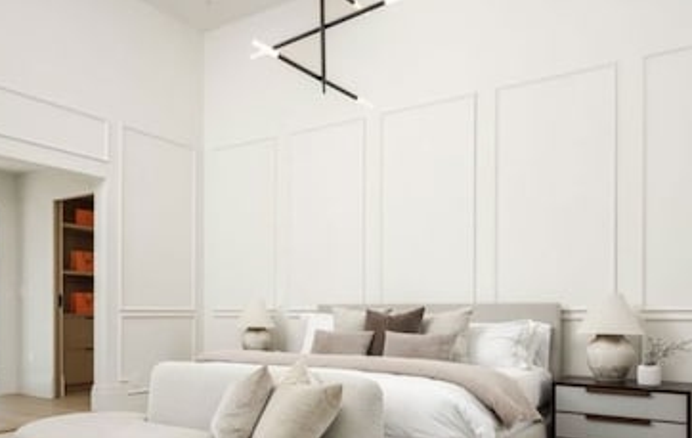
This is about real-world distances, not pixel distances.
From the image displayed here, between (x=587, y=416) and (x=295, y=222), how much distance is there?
291 centimetres

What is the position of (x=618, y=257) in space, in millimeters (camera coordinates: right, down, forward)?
(1738, 257, 4607)

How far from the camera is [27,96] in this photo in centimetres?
492

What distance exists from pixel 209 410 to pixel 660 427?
2517mm

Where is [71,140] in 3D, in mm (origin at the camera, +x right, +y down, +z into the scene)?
(-2275, -654, 5278)

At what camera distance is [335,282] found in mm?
5750

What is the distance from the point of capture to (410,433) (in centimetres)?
294

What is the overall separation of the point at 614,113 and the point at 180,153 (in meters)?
3.80

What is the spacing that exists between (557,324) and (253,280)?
9.08 ft

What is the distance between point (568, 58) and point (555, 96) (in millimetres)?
270

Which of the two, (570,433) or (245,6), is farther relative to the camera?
(245,6)

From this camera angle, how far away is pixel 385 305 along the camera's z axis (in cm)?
541

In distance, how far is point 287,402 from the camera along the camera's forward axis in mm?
2616

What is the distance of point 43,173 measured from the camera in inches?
272

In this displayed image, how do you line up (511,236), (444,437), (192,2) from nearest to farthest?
(444,437)
(511,236)
(192,2)

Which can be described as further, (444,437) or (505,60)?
(505,60)

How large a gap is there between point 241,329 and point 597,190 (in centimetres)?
301

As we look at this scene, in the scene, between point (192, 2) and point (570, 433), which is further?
point (192, 2)

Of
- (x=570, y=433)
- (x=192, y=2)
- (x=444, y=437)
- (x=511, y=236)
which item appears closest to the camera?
(x=444, y=437)

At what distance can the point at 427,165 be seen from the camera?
17.7ft

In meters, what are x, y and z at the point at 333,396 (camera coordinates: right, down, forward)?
(-0.05, 0.70, 2.61)

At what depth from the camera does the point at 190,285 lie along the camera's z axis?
641cm

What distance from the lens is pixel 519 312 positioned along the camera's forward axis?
4726 mm
